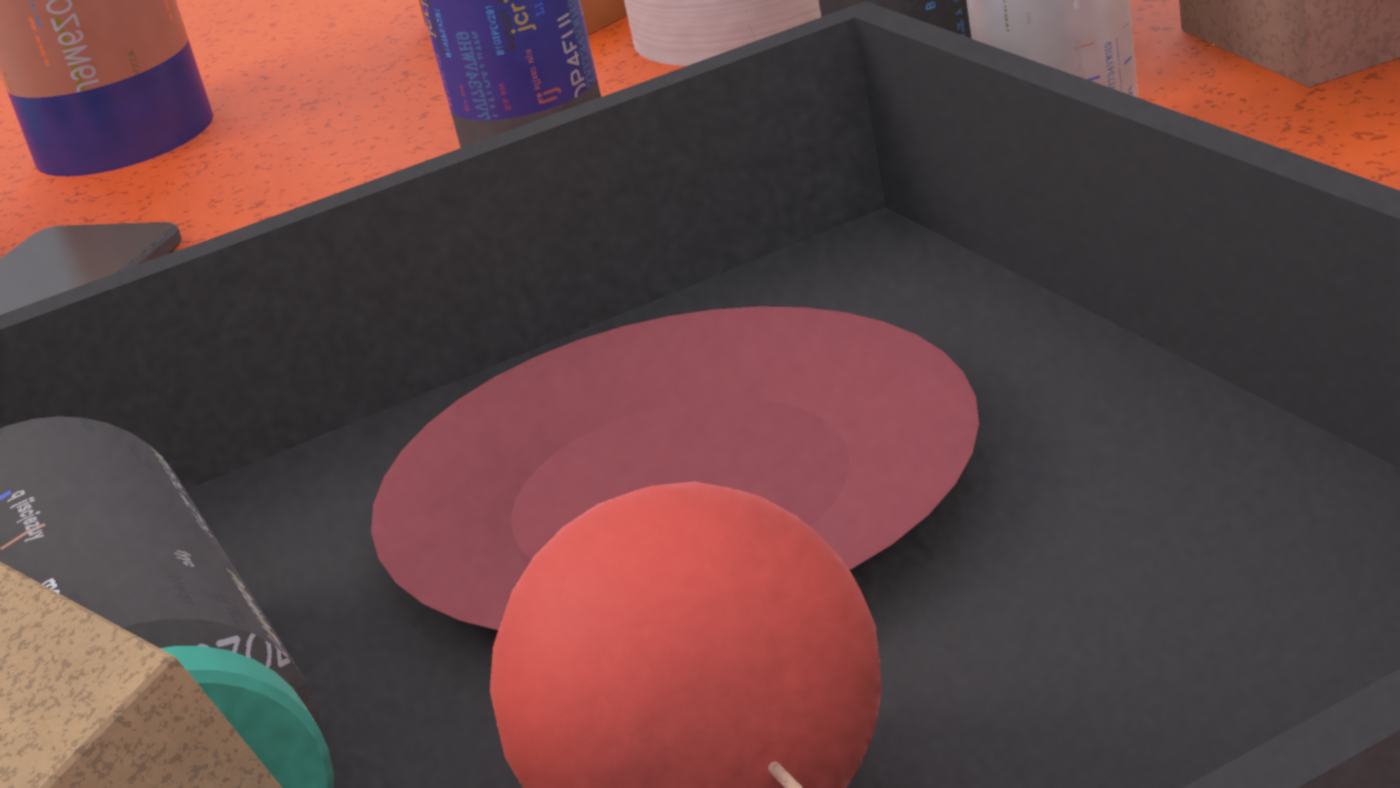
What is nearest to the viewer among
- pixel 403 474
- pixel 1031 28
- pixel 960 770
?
pixel 960 770

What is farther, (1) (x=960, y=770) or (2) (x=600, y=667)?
(1) (x=960, y=770)

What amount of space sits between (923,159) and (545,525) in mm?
204

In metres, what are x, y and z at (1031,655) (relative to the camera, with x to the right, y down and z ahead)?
(0.079, 0.062, 0.477)

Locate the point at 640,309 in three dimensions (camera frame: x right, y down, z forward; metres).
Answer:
(-0.020, -0.029, 0.686)

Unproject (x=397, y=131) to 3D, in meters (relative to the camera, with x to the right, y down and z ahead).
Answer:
(-0.137, -0.119, 0.904)

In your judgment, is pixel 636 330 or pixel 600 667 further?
pixel 636 330

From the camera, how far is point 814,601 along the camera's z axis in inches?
15.76

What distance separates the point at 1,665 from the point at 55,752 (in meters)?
0.030

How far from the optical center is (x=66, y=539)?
0.462 metres

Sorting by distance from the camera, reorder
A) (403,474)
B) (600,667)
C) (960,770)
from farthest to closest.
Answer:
1. (403,474)
2. (960,770)
3. (600,667)

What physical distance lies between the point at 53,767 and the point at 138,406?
0.310 m

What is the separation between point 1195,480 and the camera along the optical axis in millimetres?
529

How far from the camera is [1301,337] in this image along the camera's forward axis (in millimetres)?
531

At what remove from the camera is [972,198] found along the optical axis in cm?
66.1

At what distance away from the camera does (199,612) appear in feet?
1.426

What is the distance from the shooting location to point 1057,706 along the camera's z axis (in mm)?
459

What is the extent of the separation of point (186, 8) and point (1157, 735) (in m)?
0.878

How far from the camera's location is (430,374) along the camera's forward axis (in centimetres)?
66.0

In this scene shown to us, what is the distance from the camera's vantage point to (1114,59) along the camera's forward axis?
2.262 ft

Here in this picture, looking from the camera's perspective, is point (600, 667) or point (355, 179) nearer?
point (600, 667)

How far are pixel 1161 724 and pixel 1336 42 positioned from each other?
0.384 meters

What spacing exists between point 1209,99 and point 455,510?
0.354 meters
